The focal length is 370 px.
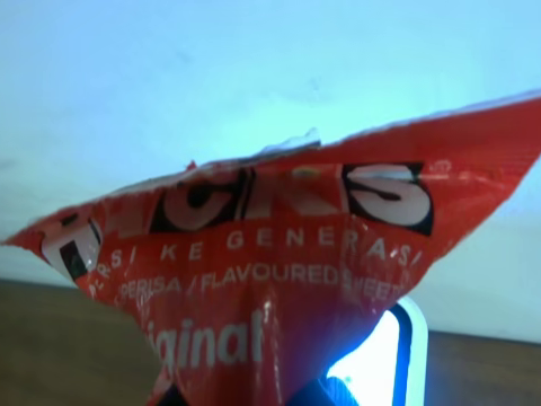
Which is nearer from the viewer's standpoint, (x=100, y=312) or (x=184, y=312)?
(x=184, y=312)

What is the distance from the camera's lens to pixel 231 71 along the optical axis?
0.652ft

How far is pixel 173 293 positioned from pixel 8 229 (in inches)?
15.62

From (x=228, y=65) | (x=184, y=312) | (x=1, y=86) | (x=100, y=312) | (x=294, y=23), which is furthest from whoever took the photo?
(x=100, y=312)

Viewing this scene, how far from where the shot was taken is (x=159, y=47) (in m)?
0.199

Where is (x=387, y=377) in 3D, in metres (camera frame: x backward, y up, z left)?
(-0.196, -0.091, -0.061)

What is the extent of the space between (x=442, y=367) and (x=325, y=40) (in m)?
0.229

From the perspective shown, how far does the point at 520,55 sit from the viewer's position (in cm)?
16.7

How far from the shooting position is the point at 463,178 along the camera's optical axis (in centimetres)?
8.3

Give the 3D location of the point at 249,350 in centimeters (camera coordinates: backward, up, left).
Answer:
(-6.3, -2.5, 0.4)

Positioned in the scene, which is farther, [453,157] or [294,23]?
[294,23]

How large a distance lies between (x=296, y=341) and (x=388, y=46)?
154 millimetres

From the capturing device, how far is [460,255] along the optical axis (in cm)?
25.0

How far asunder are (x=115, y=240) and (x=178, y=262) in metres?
0.018

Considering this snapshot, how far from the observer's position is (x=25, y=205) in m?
0.335

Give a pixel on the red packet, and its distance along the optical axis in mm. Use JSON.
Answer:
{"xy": [272, 248], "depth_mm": 72}

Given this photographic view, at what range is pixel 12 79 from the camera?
0.238m

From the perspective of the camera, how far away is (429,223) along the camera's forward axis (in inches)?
3.19
